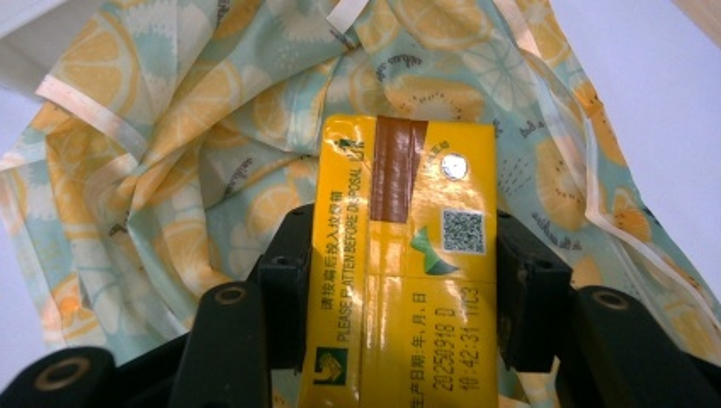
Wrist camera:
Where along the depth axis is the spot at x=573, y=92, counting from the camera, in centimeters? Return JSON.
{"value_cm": 17.5}
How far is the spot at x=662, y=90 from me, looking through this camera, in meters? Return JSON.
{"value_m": 0.217}
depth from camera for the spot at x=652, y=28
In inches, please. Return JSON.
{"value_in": 8.8}
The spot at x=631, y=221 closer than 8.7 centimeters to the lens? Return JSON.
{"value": false}
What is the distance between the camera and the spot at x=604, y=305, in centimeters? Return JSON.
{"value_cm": 6.5}
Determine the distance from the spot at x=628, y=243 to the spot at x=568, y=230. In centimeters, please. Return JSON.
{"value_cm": 2.4}
